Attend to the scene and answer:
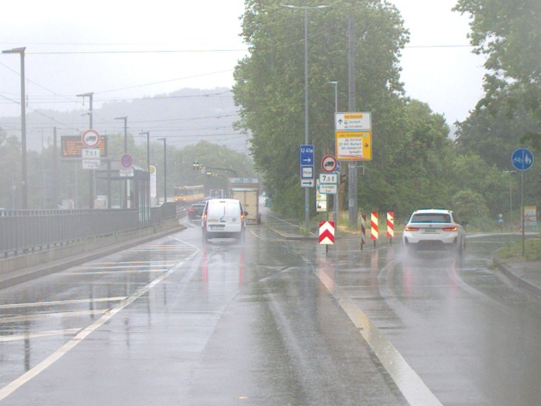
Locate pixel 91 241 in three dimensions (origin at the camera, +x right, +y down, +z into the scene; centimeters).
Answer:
(-492, 106, 4784)

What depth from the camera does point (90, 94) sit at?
55.8 meters

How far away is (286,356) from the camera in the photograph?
2231 inches

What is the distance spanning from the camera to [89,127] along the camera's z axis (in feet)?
183

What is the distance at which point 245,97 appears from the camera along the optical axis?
56.9m

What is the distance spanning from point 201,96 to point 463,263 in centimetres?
1049

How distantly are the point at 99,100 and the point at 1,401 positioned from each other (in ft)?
142

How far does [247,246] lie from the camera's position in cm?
7043

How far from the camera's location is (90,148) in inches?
2201

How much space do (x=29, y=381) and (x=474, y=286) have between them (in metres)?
39.0

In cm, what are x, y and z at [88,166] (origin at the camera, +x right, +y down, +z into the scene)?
(-585, -115, 5587)

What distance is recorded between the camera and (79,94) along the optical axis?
55706 mm

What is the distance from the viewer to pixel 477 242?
54.7 meters

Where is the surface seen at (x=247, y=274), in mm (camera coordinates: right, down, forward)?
(-930, 2858, 70542)

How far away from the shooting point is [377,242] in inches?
2392
